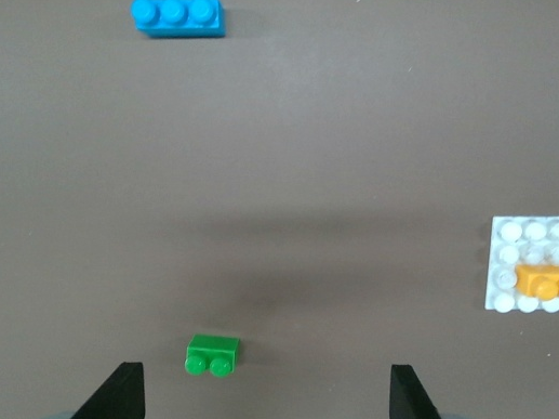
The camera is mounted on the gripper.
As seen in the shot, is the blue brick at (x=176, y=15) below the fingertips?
no
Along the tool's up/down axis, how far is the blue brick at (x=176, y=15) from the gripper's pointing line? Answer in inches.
up 10.0
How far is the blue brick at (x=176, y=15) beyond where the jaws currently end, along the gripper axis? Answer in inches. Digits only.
12.5
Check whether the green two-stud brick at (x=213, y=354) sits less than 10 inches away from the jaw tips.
no
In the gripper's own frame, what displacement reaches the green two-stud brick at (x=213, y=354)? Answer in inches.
left 3.8, then down 5.9, then forward 14.4
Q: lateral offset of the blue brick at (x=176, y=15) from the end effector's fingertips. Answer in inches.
left 4.7
